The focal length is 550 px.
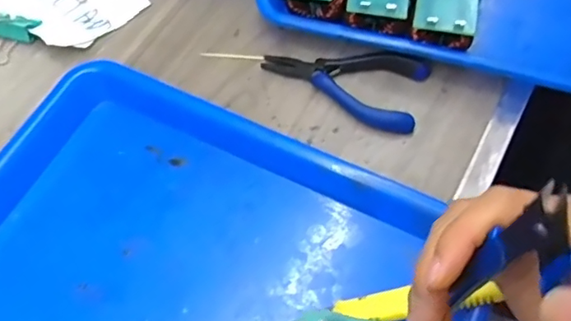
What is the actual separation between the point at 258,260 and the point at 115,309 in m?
0.096

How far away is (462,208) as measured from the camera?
0.199m

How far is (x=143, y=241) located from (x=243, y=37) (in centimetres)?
18.1

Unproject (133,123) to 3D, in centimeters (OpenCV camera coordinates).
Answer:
(-11.0, -2.8, 41.0)

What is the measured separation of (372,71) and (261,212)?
0.466ft

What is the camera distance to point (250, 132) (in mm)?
388

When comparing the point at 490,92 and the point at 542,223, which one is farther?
the point at 490,92

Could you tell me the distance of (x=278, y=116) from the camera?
16.58 inches

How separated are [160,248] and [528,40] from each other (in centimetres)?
32.1

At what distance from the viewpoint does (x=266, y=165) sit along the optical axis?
0.392 metres

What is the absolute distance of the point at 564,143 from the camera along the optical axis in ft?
2.053

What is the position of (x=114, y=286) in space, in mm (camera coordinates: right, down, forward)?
(-110, 82, 375)

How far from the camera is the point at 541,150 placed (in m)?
0.644

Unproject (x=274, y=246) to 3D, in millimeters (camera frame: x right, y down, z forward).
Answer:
(-6, 57, 375)

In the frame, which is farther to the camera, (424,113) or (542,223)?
(424,113)

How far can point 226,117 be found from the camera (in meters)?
0.393

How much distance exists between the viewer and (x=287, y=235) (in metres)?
0.377

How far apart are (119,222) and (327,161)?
15.0cm

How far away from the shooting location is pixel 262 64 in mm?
436

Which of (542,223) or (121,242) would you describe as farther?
(121,242)

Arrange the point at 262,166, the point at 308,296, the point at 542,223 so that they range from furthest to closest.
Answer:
the point at 262,166 > the point at 308,296 > the point at 542,223

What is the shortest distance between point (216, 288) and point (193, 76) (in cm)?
17.1

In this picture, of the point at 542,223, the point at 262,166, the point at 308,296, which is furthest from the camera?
the point at 262,166
